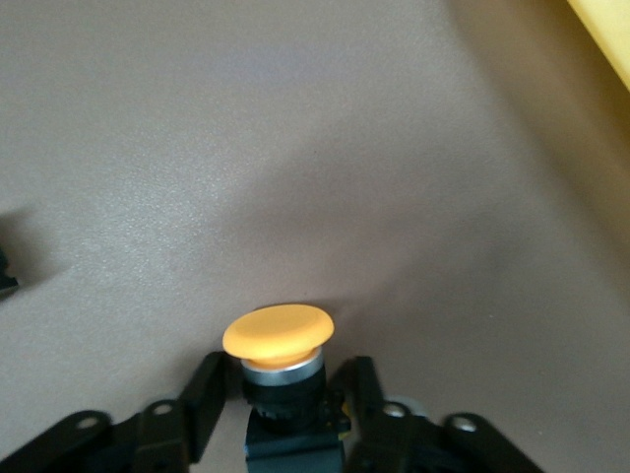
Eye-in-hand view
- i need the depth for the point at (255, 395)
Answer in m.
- 0.130 m.
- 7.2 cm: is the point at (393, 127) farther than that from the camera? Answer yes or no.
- Yes.
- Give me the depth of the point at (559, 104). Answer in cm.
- 15.2 cm.
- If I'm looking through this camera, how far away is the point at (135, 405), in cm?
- 15.5 cm.
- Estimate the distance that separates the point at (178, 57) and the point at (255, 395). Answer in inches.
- 5.1 in.
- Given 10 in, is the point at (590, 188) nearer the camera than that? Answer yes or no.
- Yes.
